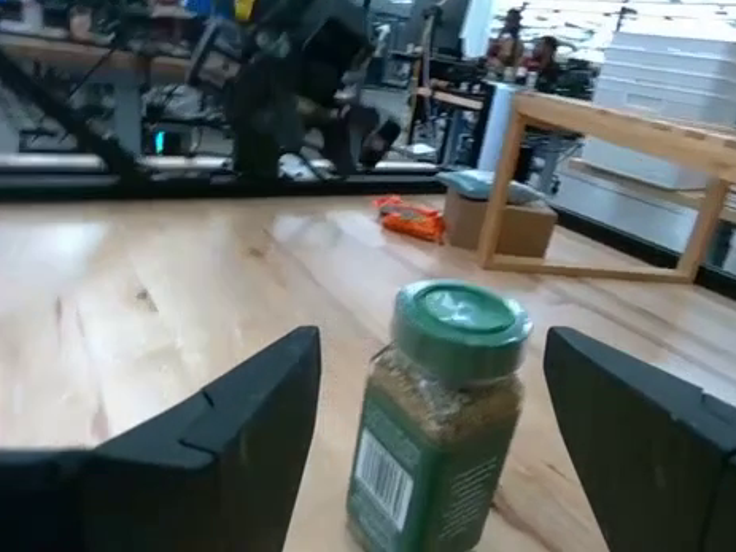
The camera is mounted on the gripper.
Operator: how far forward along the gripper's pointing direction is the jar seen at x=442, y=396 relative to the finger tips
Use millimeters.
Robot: around 39mm
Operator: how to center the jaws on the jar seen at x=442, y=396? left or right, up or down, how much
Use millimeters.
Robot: 7mm to the right, 38mm down
